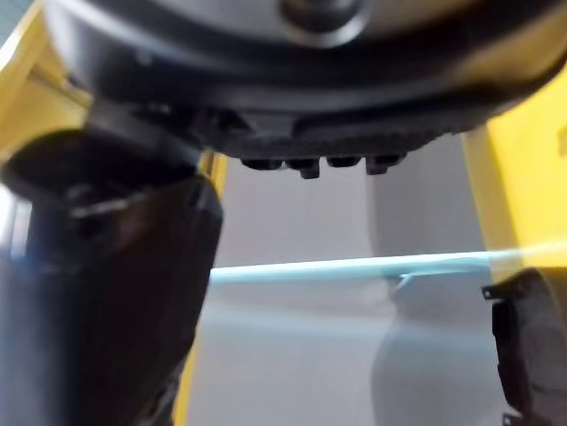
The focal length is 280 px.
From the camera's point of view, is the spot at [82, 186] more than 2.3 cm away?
Yep.

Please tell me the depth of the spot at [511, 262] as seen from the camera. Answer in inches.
Approx. 9.8 in.

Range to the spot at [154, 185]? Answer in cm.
Approx. 5.4 cm.

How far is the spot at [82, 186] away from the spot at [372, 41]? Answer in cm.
Approx. 5.5 cm.

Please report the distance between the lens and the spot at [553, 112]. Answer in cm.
Approx. 18.7 cm.

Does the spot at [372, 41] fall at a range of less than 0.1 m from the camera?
Yep.

